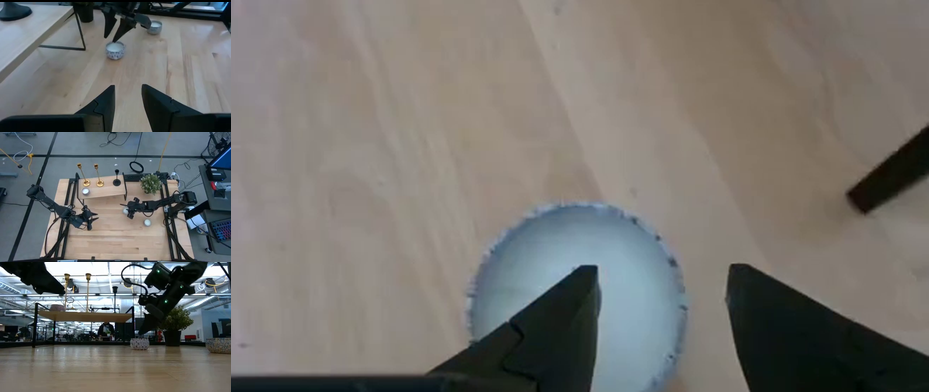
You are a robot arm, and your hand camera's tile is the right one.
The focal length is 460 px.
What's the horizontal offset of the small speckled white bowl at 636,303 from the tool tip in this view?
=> Left: 0.005 m
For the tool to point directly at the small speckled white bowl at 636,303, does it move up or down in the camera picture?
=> Down
